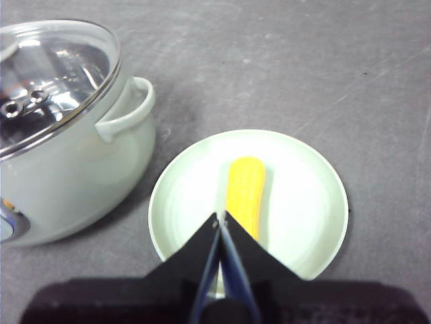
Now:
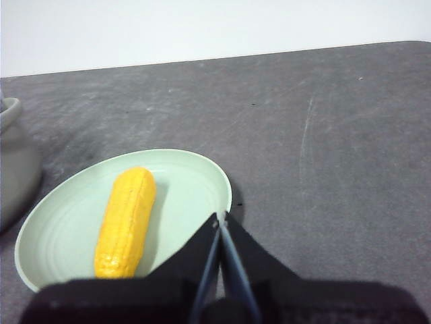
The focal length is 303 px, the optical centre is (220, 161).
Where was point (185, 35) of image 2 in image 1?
out of view
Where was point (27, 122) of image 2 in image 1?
[125, 58]
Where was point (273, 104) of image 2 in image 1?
[389, 77]
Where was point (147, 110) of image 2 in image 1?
[244, 62]
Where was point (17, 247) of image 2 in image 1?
[150, 222]
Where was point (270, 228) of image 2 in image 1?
[380, 246]
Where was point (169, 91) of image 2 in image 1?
[266, 37]
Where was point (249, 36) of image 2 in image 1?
out of view
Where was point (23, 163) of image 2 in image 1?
[147, 137]
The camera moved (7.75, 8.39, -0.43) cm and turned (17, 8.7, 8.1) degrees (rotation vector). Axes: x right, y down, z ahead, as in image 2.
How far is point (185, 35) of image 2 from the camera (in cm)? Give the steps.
Same point in image 1: out of view, so can't triangulate
Depth by eye ≈ 73.6 cm
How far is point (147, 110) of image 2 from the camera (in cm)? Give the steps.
Same point in image 1: (244, 62)
Lens distortion: small
With the camera's turn undone = (244, 62) rotated by (-17, -8.7, -8.1) degrees = (190, 156)
Disparity in y = 156 − 110 = 46 px
Pixels from centre = 156 − 161 = -5 px
Depth = (focal length × move down − pixels from centre × move ahead) ÷ disparity = (303 × 8.39 − (-5) × (-0.43)) ÷ 46 = (2542.17 − 2.15) ÷ 46 = 2540.02 ÷ 46 = 55.2 cm
